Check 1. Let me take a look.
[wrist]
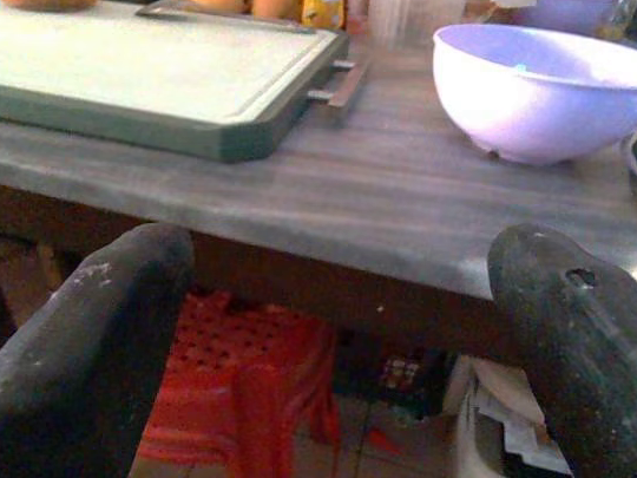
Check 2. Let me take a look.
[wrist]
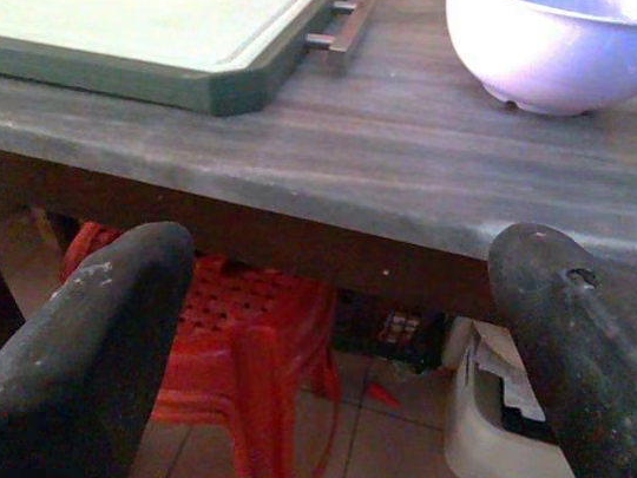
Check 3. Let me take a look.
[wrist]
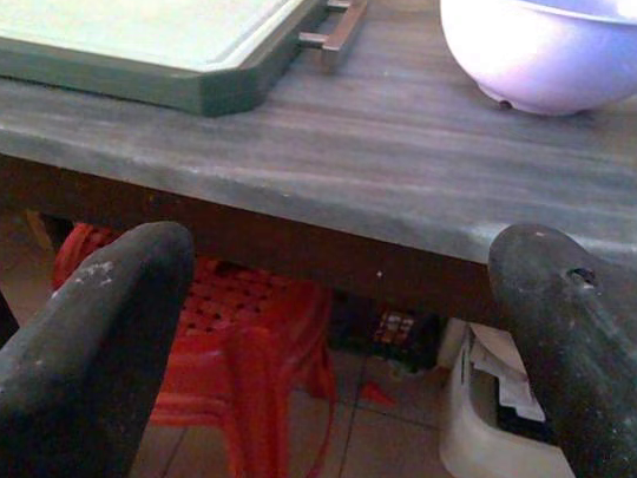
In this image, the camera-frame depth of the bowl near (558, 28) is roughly 224 millimeters.
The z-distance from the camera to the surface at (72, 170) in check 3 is 233 millimeters.
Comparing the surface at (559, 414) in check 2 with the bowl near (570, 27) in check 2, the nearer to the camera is the surface at (559, 414) in check 2.
